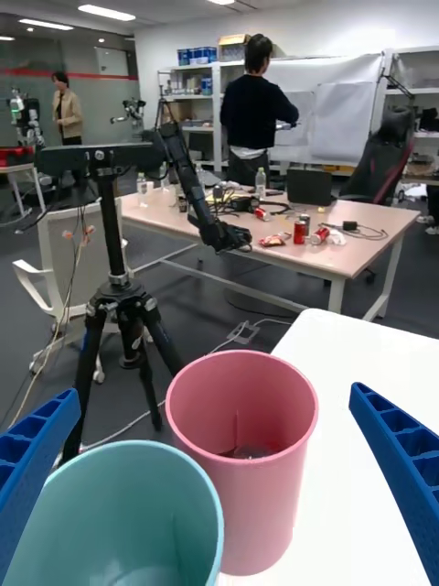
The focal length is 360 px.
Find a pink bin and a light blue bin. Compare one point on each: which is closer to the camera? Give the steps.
Pink bin: pixel (208, 409), depth ~ 47.4 cm
Light blue bin: pixel (123, 514), depth ~ 35.9 cm
Compare the depths: 35.9 < 47.4
Closer to the camera: light blue bin
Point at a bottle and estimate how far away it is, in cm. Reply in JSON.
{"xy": [261, 179], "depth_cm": 236.6}
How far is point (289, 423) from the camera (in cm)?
45.5
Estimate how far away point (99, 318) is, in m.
0.81
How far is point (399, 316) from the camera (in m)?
2.54
